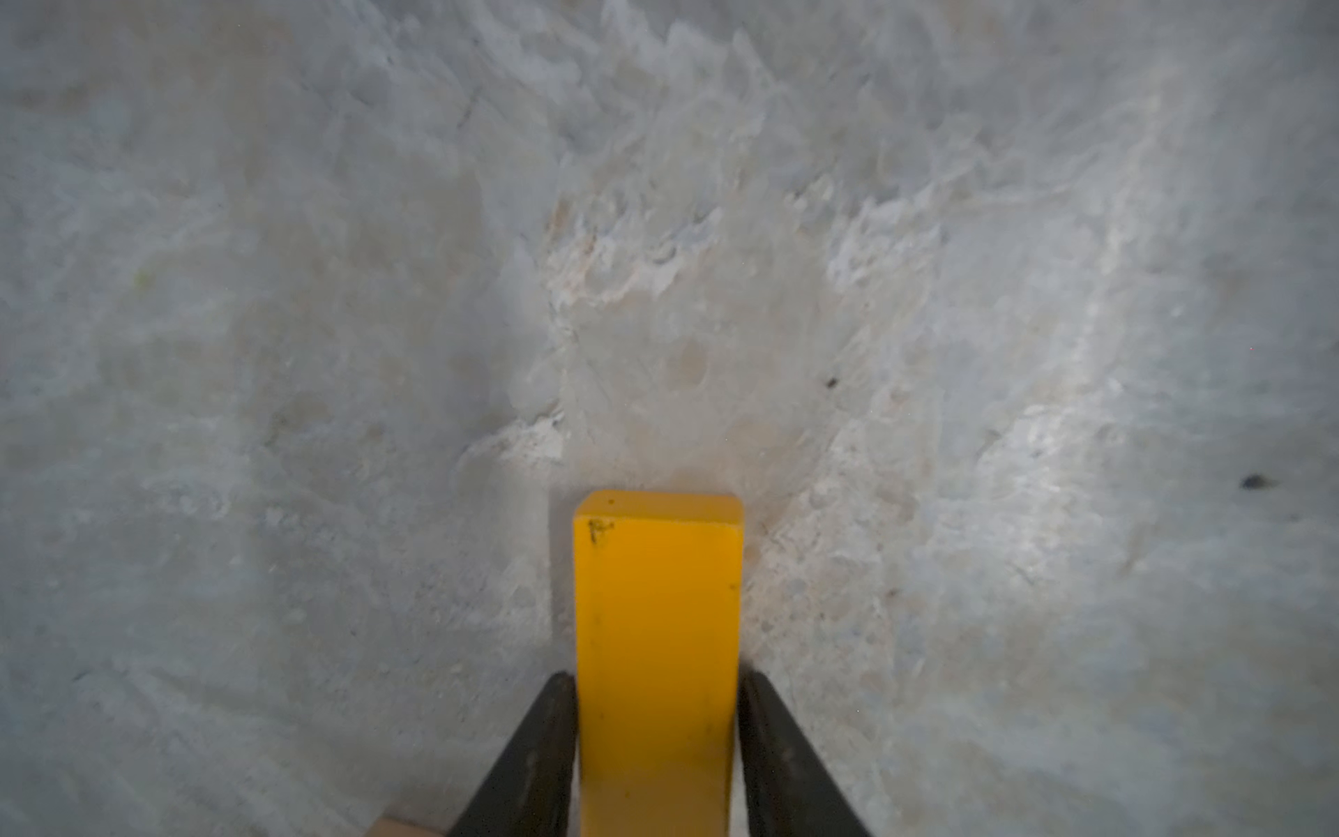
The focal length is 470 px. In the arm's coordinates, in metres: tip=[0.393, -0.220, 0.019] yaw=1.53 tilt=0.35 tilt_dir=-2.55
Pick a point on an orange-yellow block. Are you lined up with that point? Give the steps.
Orange-yellow block: at (657, 615)
Going straight down, the gripper lands at: (661, 691)
Error right in the picture ≈ 0.001 m
Error up in the picture ≈ 0.023 m
Picture right, in the arm's axes = (cos(yaw), sin(yaw)) = (cos(1.53), sin(1.53)) = (0.041, 0.999)
Picture up, in the arm's axes = (-sin(yaw), cos(yaw)) = (-0.999, 0.041)
Move = error right × picture right + error up × picture up = 0.001 × (0.041, 0.999) + 0.023 × (-0.999, 0.041) = (-0.023, 0.002) m
Goal = tip + move = (0.393, -0.220) + (-0.023, 0.002) = (0.370, -0.218) m
Length of the move = √((-0.023)² + 0.002²) = 0.023 m
Lined up (within 0.02 m)? 0.023 ≥ 0.02, so no
